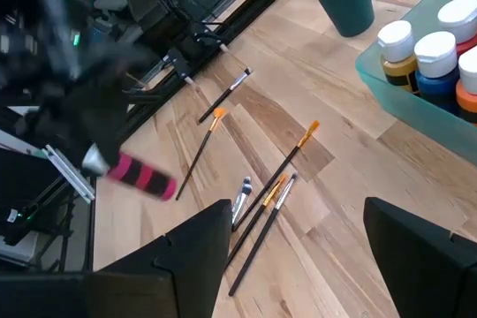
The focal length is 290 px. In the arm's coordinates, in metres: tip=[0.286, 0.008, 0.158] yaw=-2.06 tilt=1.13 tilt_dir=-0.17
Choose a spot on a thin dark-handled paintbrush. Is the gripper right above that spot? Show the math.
Thin dark-handled paintbrush: pixel (314, 126)
Spot straight below the gripper: (412, 295)
Error right in the picture ≈ -0.060 m
Error up in the picture ≈ 0.207 m
Picture right, in the arm's axes = (cos(yaw), sin(yaw)) = (cos(-2.06), sin(-2.06)) = (-0.470, -0.883)
Picture up, in the arm's axes = (-sin(yaw), cos(yaw)) = (0.883, -0.470)
Move = error right × picture right + error up × picture up = -0.060 × (-0.470, -0.883) + 0.207 × (0.883, -0.470) = (0.211, -0.044) m
New position = tip + move = (0.286, 0.008) + (0.211, -0.044) = (0.497, -0.036) m
Length of the move = √(0.211² + (-0.044)²) = 0.216 m
Lined up (within 0.02 m)? 0.216 ≥ 0.02, so no
